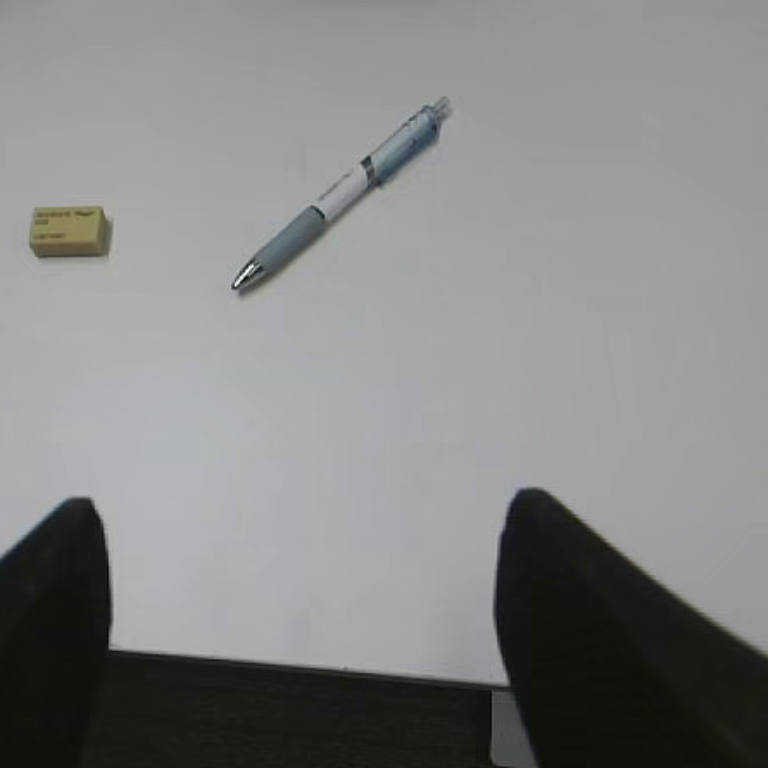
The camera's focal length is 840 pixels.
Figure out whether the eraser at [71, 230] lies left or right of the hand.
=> left
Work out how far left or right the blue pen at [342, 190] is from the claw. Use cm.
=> right 2.2 cm
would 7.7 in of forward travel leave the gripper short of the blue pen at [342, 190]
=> yes
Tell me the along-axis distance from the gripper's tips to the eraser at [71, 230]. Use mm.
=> approximately 283 mm
